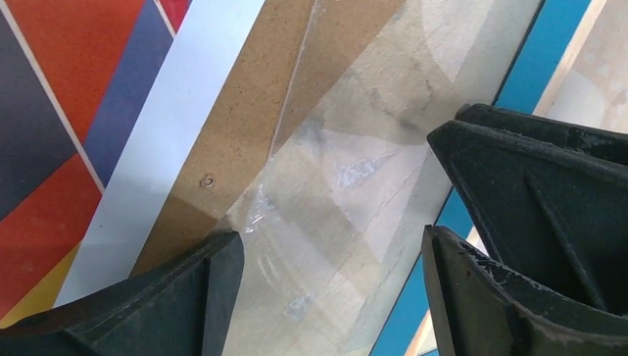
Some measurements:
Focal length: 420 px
Operator: Straight-line distance, pixel (234, 314) to pixel (355, 265)?
a. 0.061 m b. 0.093 m
Robot: a.
Operator: How far away does pixel (500, 139) sit from the point where this was shot?
a. 0.137 m b. 0.253 m
Robot: a.
Operator: For this image, determine the depth of pixel (289, 112).
a. 0.040 m b. 0.138 m c. 0.022 m d. 0.074 m
Robot: b.
Operator: Which is nearer to us in this shot, pixel (234, 314) or pixel (483, 150)?
a. pixel (234, 314) b. pixel (483, 150)
Robot: b.
